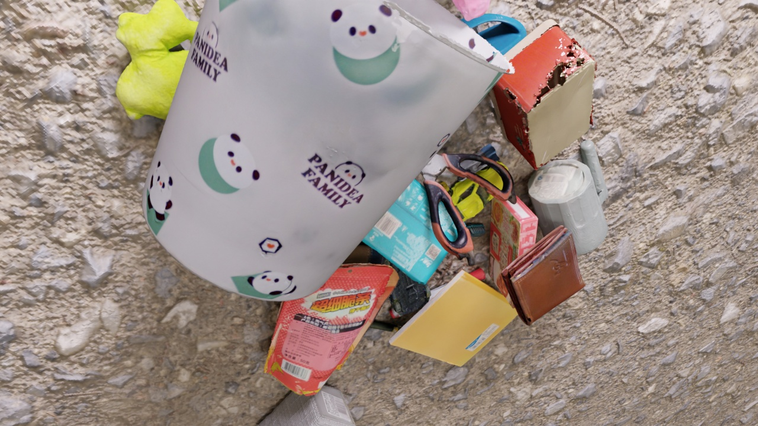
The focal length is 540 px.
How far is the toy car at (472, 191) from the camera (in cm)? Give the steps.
Opposite edges: (453, 203), (499, 173)
Actual size ≈ 6.8 cm
Size in the image = √((499 − 453)² + (203 − 173)²) = 55 px
Distance from the camera = focal length × actual size ÷ size in the image = 540 × 6.8 ÷ 55 = 66.8 cm
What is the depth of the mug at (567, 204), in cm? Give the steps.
Opposite edges: (582, 140), (582, 254)
Actual size ≈ 15.0 cm
Size in the image = 254 − 140 = 114 px
Distance from the camera = focal length × actual size ÷ size in the image = 540 × 15.0 ÷ 114 = 71.1 cm
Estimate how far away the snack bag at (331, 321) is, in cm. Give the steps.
Opposite edges: (383, 264), (294, 392)
Actual size ≈ 18.9 cm
Size in the image = √((383 − 294)² + (392 − 264)²) = 156 px
Distance from the camera = focal length × actual size ÷ size in the image = 540 × 18.9 ÷ 156 = 65.4 cm
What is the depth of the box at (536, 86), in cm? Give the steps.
Opposite edges: (503, 133), (593, 58)
Actual size ≈ 12.2 cm
Size in the image = √((593 − 503)² + (133 − 58)²) = 117 px
Distance from the camera = focal length × actual size ÷ size in the image = 540 × 12.2 ÷ 117 = 56.3 cm
